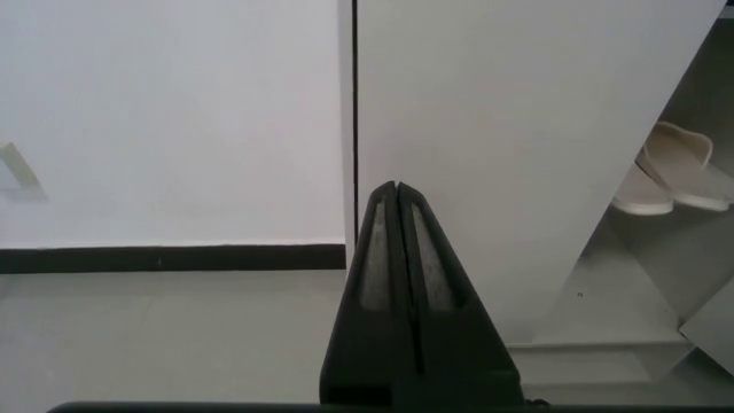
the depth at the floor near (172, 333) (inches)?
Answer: 26.3 in.
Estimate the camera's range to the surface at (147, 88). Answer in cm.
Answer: 52.2 cm.
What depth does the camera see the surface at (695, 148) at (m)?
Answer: 0.468 m.
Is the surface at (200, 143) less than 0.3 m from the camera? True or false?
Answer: False.
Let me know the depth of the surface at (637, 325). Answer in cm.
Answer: 53.9 cm.
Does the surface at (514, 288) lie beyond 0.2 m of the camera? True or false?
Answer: True.
